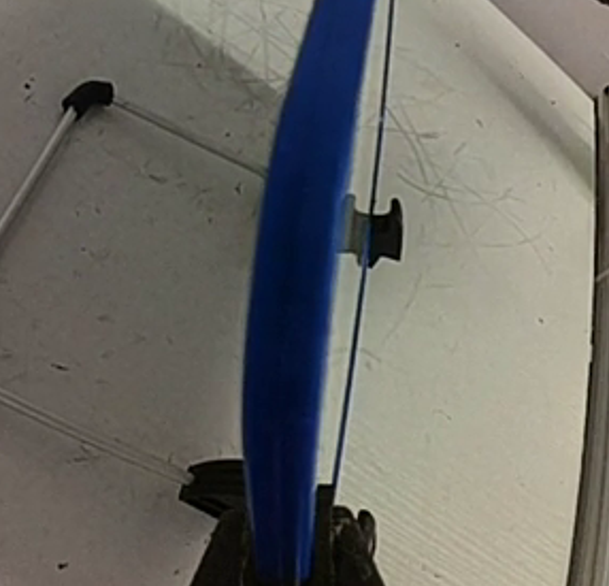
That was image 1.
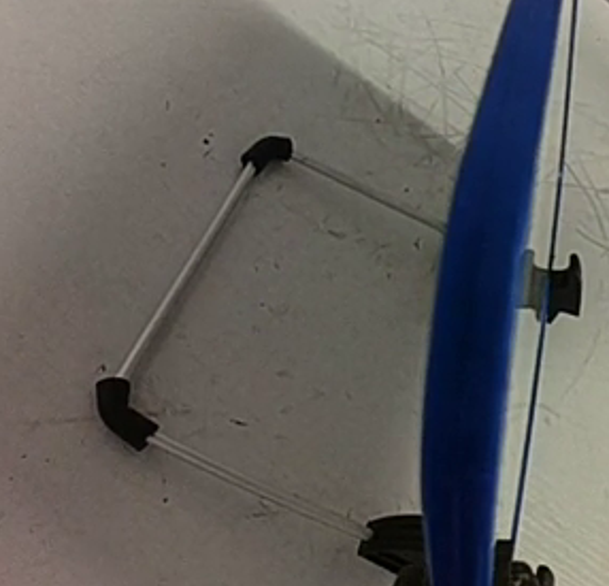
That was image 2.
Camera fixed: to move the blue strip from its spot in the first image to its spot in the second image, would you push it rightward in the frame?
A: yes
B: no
A

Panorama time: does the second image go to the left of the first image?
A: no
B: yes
B

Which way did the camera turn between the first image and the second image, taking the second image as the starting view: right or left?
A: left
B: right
B

